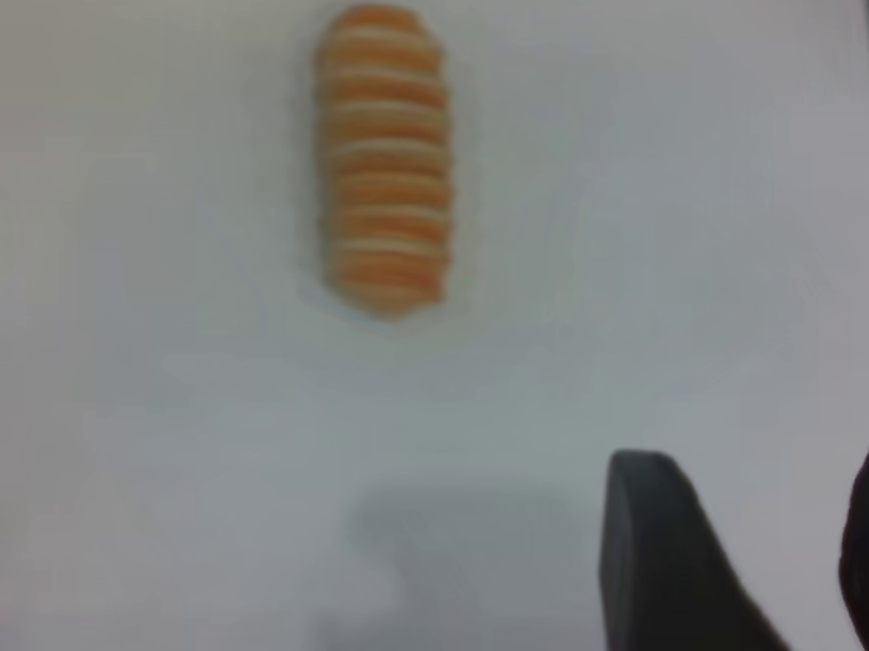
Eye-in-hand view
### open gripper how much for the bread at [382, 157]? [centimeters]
About 6.2 cm

